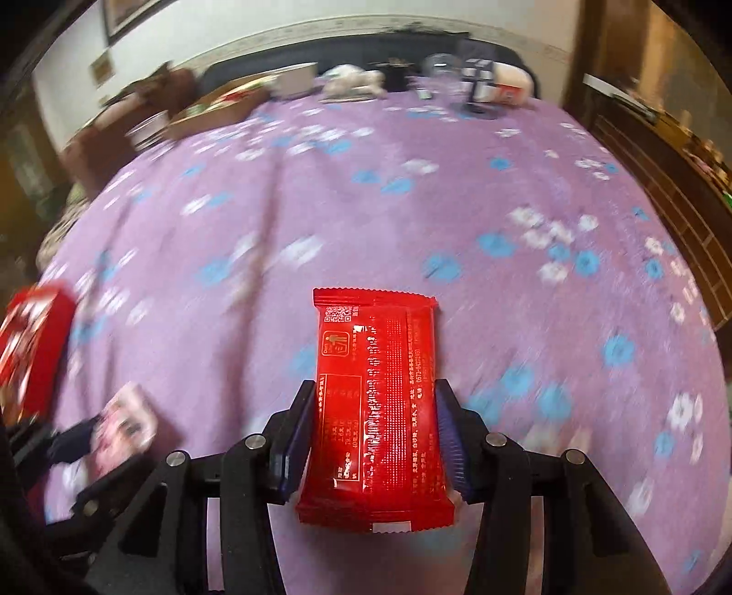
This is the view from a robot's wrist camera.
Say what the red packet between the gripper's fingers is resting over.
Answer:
A purple floral tablecloth
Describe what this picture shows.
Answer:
A black two-fingered gripper is positioned around a red packet with printed text on a table covered by a purple cloth with blue and white flowers, with various items at the far end.
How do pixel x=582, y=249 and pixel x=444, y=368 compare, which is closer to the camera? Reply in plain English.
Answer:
The nearer one is pixel x=444, y=368.
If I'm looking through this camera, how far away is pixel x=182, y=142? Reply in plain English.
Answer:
The depth is 33.3 cm.
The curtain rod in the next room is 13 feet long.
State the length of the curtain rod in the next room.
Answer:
The curtain rod in the next room is 13 feet long.
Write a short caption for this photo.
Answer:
A gripper reaches for a shiny red packet on a purple floral tablecloth.
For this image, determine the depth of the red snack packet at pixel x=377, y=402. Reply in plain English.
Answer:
Its depth is about 10.5 cm.
